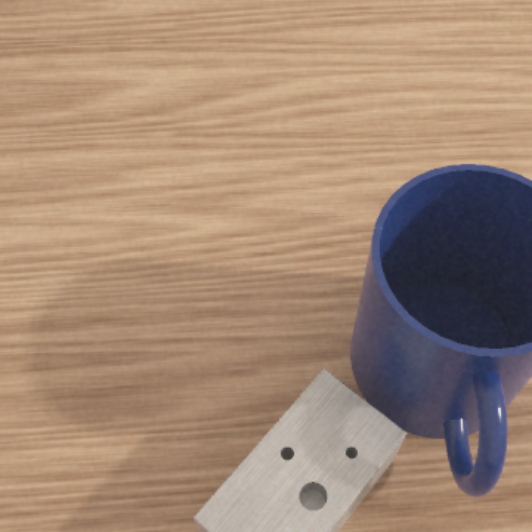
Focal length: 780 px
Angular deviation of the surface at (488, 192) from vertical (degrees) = 0
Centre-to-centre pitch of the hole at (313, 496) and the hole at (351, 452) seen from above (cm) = 2
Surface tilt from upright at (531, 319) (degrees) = 0
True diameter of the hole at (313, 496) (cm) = 1
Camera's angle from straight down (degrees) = 29
